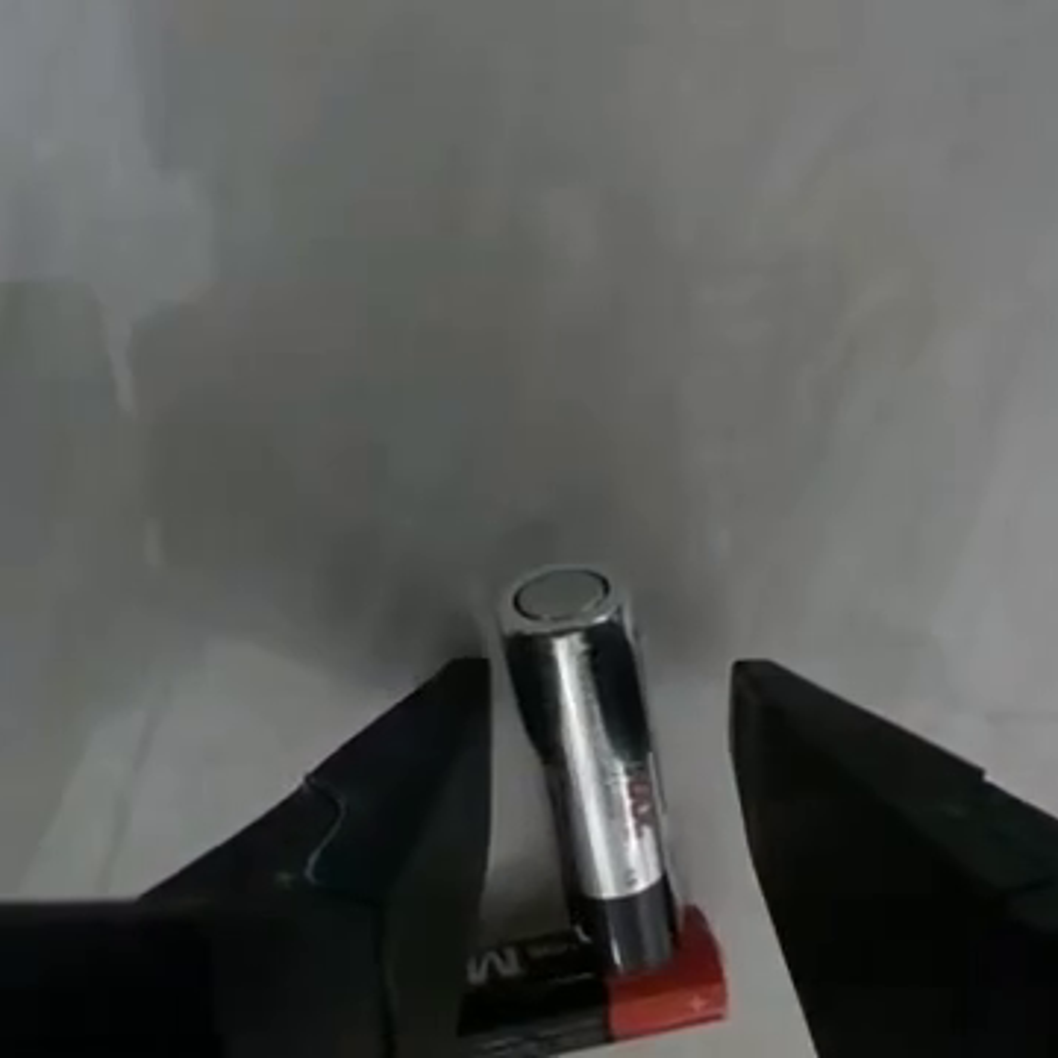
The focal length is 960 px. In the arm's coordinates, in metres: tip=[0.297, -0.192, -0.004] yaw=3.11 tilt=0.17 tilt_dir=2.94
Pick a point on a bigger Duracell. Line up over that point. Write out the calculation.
Bigger Duracell: at (571, 650)
Where the gripper would land: (609, 697)
Gap right in the image ≈ -0.006 m
Gap up in the image ≈ 0.011 m
Image right, in the arm's axes = (cos(yaw), sin(yaw)) = (cos(3.11), sin(3.11)) = (-1.000, 0.032)
Image up, in the arm's axes = (-sin(yaw), cos(yaw)) = (-0.032, -1.000)
Move = gap right * image right + gap up * image up = -0.006 * (-1.000, 0.032) + 0.011 * (-0.032, -1.000) = (0.006, -0.011) m
Target = tip + move = (0.297, -0.192) + (0.006, -0.011) = (0.303, -0.203) m
Length of the move = sqrt(0.006^2 + (-0.011)^2) = 0.013 m
Lined up to begin with (within 0.02 m)? 0.013 < 0.02, so yes
